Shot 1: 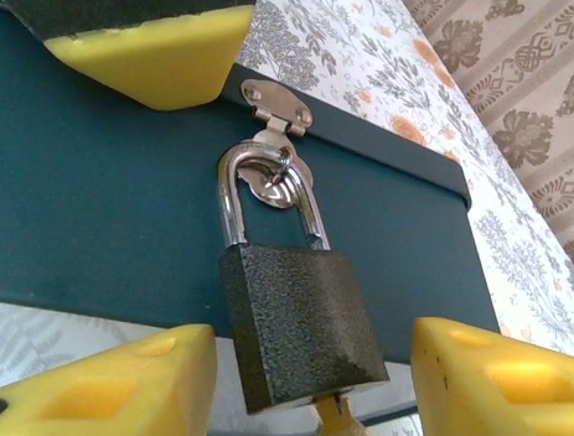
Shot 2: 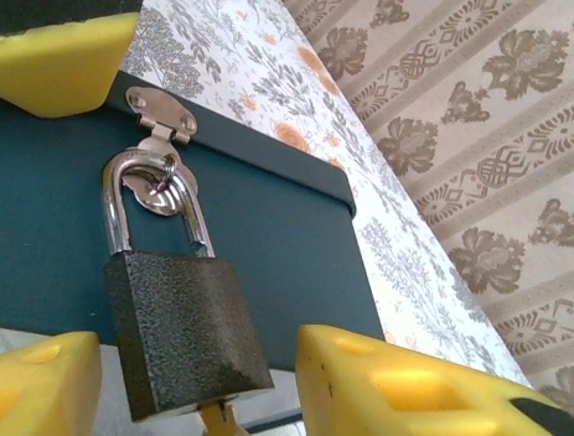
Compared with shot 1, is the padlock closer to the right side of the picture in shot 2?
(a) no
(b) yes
(a)
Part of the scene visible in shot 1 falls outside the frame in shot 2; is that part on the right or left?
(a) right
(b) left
(b)
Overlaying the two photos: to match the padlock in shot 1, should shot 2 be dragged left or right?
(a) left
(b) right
(b)
